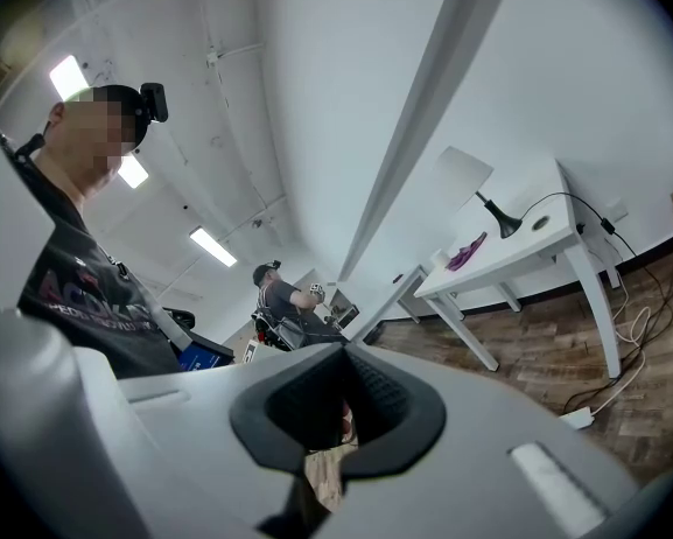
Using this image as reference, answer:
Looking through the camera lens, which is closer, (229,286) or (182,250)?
(182,250)

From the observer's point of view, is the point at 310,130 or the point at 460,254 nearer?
the point at 460,254

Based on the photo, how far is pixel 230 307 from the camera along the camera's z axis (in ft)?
12.84

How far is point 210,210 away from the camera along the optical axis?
2.32m

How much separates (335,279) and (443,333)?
2821mm

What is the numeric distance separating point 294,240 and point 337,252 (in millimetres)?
2002

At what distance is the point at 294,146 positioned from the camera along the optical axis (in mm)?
1687

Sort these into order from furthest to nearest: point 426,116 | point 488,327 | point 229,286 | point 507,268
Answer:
point 229,286
point 488,327
point 426,116
point 507,268

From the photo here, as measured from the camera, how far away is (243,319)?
3917 mm

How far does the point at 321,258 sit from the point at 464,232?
305.6 cm

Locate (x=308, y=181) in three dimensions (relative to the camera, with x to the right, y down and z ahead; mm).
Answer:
(-352, -1079, 1996)

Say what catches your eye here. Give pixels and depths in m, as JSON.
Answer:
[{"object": "lamp", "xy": [468, 179], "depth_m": 0.436}]

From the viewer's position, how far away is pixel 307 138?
1.42 meters

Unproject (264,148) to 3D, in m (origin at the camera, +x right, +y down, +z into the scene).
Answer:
(-1.014, -1.644, 2.020)

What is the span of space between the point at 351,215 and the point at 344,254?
90.7 centimetres

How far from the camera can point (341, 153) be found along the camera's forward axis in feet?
4.09

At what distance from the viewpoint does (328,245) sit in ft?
9.55

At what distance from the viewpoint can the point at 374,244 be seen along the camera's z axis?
6.751 ft
